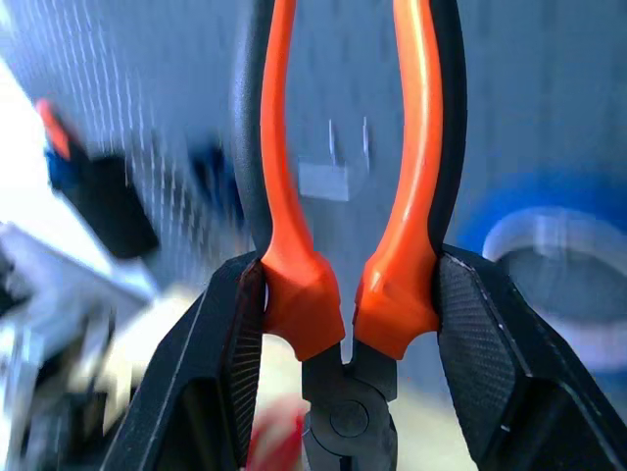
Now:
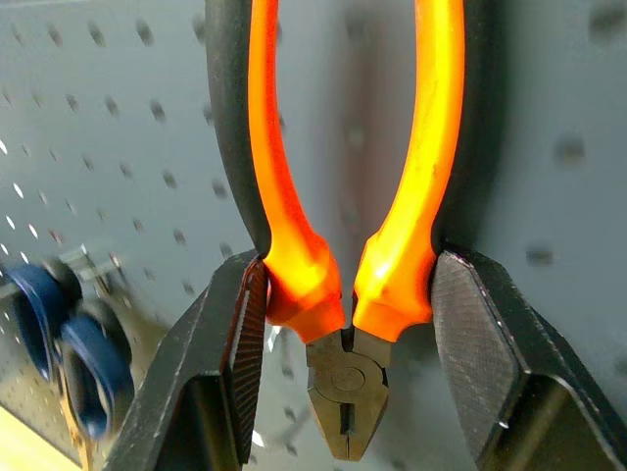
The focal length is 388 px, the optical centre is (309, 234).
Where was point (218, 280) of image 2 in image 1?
on the gripper
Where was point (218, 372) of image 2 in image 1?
on the gripper
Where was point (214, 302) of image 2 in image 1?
on the gripper
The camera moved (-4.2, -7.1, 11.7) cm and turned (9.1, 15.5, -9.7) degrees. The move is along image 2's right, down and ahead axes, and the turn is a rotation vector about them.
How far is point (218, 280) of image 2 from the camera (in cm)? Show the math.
Match in image 1: it moves with the camera, so can't triangulate
Depth by eye ≈ 7.7 cm
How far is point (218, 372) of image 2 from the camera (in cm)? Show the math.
Match in image 1: it moves with the camera, so can't triangulate
Depth by eye ≈ 5.9 cm
